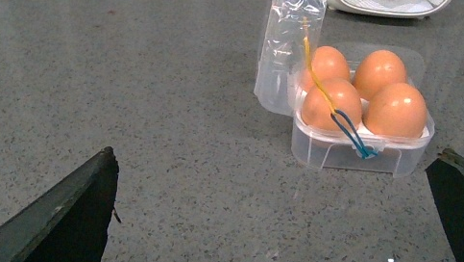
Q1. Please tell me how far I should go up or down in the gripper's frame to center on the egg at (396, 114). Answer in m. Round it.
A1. You'd move 0.08 meters down.

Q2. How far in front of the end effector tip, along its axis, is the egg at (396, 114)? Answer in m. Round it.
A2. The egg at (396, 114): 0.14 meters.

